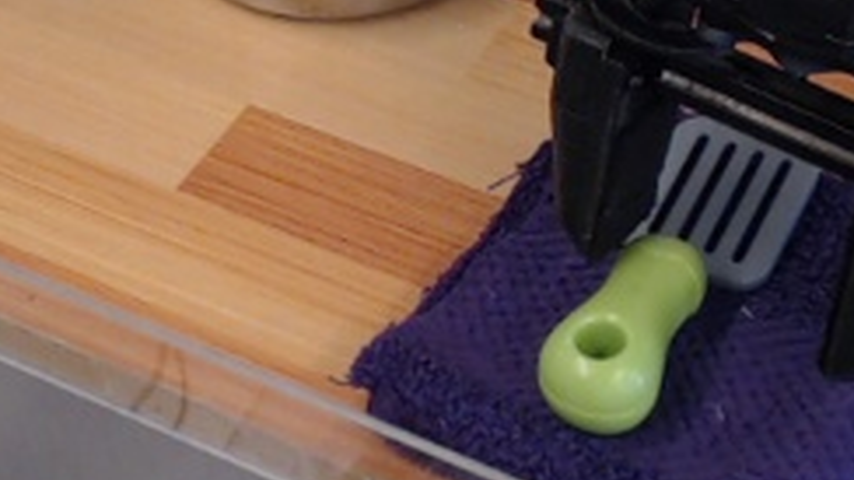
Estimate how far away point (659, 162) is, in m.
0.420
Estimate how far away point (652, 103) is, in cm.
40.1
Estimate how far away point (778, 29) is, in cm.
36.3
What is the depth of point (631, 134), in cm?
39.9
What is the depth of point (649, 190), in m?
0.421
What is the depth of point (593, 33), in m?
0.383
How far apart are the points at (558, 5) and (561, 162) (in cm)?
3.0
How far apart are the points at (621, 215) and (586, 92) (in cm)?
3.4
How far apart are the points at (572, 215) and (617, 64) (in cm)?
3.7
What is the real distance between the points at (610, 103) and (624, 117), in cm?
0.6
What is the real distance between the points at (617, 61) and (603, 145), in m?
0.019
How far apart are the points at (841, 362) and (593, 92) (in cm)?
6.6
